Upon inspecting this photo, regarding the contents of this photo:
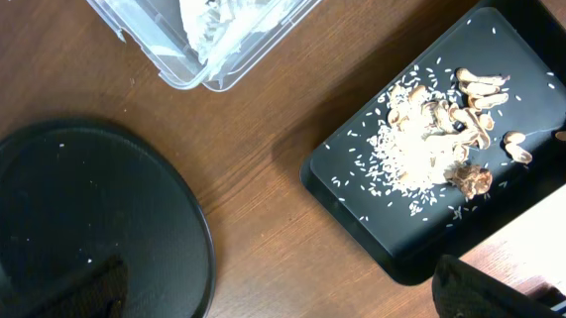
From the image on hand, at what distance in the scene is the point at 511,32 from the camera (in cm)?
32.2

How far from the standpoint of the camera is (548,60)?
0.32m

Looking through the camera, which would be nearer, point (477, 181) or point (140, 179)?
point (477, 181)

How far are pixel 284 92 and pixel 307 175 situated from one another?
0.325ft

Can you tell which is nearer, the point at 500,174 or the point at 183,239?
the point at 500,174

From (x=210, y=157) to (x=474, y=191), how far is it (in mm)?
297

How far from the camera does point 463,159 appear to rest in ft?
1.15

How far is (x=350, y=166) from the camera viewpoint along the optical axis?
0.37 meters

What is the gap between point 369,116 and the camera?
0.36 metres

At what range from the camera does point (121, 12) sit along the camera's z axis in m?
0.28

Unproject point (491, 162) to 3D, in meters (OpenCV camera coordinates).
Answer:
(0.225, 0.004, 0.349)

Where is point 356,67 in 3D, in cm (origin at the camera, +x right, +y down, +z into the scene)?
(8.0, -10.0, 35.1)

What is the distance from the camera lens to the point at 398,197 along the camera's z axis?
370mm

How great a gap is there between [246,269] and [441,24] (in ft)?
1.20

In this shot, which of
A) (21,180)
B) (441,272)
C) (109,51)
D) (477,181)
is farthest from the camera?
(21,180)

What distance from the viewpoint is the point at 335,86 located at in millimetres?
358

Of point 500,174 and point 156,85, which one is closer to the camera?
point 500,174

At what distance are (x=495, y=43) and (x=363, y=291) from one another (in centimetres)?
31.6

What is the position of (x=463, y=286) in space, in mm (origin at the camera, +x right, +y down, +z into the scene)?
(45, 32, 81)

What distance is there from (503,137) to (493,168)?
35 millimetres

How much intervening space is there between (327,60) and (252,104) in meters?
0.10

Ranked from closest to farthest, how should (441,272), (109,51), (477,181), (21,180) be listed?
(441,272) → (477,181) → (109,51) → (21,180)

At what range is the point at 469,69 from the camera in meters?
0.33
